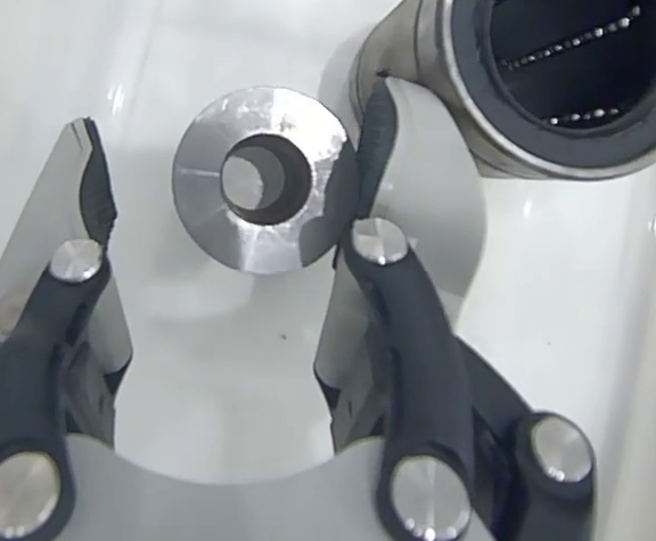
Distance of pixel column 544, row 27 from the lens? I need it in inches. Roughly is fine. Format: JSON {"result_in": 5}
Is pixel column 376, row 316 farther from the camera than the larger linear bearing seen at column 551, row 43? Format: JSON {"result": false}
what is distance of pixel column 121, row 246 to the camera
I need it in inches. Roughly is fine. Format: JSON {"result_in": 6}
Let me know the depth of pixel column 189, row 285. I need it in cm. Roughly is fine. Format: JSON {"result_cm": 16}
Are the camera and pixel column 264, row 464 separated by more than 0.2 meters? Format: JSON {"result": false}
